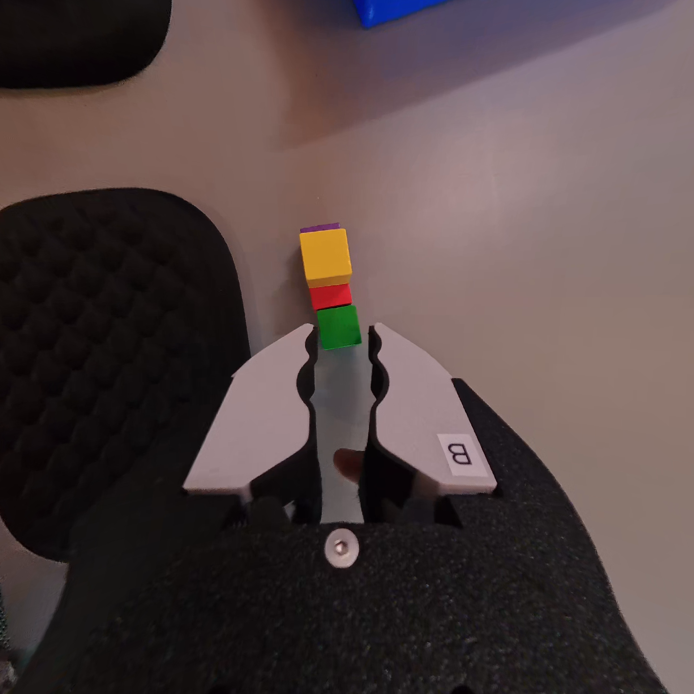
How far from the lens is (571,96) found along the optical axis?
17.2 centimetres

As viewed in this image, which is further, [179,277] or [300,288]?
[300,288]

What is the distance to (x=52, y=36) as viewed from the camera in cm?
14.0

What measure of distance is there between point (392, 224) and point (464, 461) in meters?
0.138

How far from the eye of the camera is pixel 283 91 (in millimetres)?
161

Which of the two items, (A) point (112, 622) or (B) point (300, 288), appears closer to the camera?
(A) point (112, 622)

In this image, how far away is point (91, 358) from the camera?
0.457 feet

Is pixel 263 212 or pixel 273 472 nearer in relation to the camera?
pixel 273 472

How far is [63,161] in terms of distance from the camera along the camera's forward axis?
154 millimetres

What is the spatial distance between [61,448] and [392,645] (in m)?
0.173

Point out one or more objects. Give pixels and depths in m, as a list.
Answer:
- red cube [330, 296]: 0.142 m
- green cube [339, 326]: 0.146 m
- yellow cube [325, 257]: 0.126 m

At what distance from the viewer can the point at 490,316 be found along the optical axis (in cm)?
17.2

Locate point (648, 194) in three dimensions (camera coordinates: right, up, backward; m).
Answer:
(0.183, 0.092, -0.176)

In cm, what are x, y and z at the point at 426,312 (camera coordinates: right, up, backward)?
(4.6, 2.0, -17.0)

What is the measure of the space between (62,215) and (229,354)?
102mm

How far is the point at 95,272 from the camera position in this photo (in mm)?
139

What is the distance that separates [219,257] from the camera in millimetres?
149

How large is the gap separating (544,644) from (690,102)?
0.295 meters
